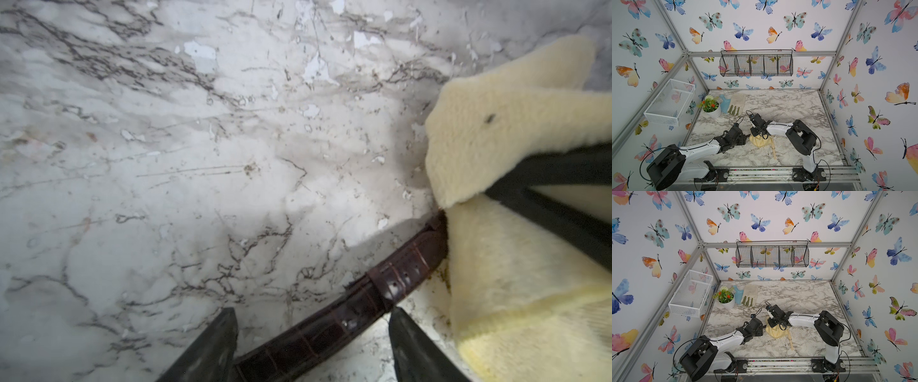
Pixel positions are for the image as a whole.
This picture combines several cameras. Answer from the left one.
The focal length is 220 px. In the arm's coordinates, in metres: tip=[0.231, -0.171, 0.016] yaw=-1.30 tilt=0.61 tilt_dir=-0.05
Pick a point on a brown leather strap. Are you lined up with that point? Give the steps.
Brown leather strap: pixel (381, 287)
Going straight down, the gripper lands at: (306, 312)
Error right in the picture: about 0.035 m
Error up in the picture: about 0.009 m
Picture right, in the arm's axes = (cos(yaw), sin(yaw)) = (cos(-1.30), sin(-1.30)) = (0.267, -0.964)
Picture up, in the arm's axes = (-sin(yaw), cos(yaw)) = (0.964, 0.267)
Move = error right * picture right + error up * picture up = 0.035 * (0.267, -0.964) + 0.009 * (0.964, 0.267) = (0.018, -0.031) m
Target = tip + move = (0.231, -0.171) + (0.018, -0.031) = (0.249, -0.202) m
Length of the move = sqrt(0.018^2 + (-0.031)^2) = 0.036 m
Lined up (within 0.02 m)? 0.036 >= 0.02, so no
